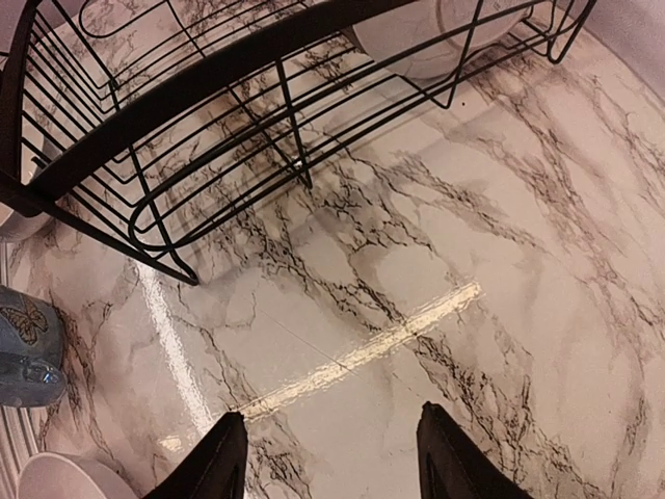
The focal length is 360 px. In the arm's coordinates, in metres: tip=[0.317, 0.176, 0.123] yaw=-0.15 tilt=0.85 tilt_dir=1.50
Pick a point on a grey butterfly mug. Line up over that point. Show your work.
Grey butterfly mug: pixel (31, 324)
Going straight down, the gripper lands at: (347, 404)
Offset right in the image ≈ -0.229 m
Offset up in the image ≈ 0.034 m
Image right, in the arm's axes = (cos(yaw), sin(yaw)) = (cos(-0.15), sin(-0.15)) = (0.989, -0.149)
Image up, in the arm's axes = (-sin(yaw), cos(yaw)) = (0.149, 0.989)
Move = offset right × image right + offset up × image up = -0.229 × (0.989, -0.149) + 0.034 × (0.149, 0.989) = (-0.221, 0.068) m
New position = tip + move = (0.317, 0.176) + (-0.221, 0.068) = (0.096, 0.244) m
Length of the move = √((-0.221)² + 0.068²) = 0.231 m
Already lined up (within 0.02 m)? 0.231 ≥ 0.02, so no
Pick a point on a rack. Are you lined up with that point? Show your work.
Rack: pixel (181, 130)
Going straight down, the gripper lands at: (347, 404)
Offset right in the image ≈ -0.142 m
Offset up in the image ≈ 0.220 m
Image right, in the arm's axes = (cos(yaw), sin(yaw)) = (cos(-0.15), sin(-0.15)) = (0.989, -0.149)
Image up, in the arm's axes = (-sin(yaw), cos(yaw)) = (0.149, 0.989)
Move = offset right × image right + offset up × image up = -0.142 × (0.989, -0.149) + 0.220 × (0.149, 0.989) = (-0.108, 0.239) m
New position = tip + move = (0.317, 0.176) + (-0.108, 0.239) = (0.209, 0.415) m
Length of the move = √((-0.108)² + 0.239²) = 0.262 m
Lined up (within 0.02 m)? 0.262 ≥ 0.02, so no
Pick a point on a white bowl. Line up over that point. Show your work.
White bowl: pixel (52, 475)
Going straight down, the gripper lands at: (347, 404)
Offset right in the image ≈ -0.203 m
Offset up in the image ≈ -0.074 m
Image right, in the arm's axes = (cos(yaw), sin(yaw)) = (cos(-0.15), sin(-0.15)) = (0.989, -0.149)
Image up, in the arm's axes = (-sin(yaw), cos(yaw)) = (0.149, 0.989)
Move = offset right × image right + offset up × image up = -0.203 × (0.989, -0.149) + (-0.074) × (0.149, 0.989) = (-0.212, -0.043) m
New position = tip + move = (0.317, 0.176) + (-0.212, -0.043) = (0.105, 0.133) m
Length of the move = √((-0.212)² + (-0.043)²) = 0.216 m
Already lined up (within 0.02 m)? 0.216 ≥ 0.02, so no
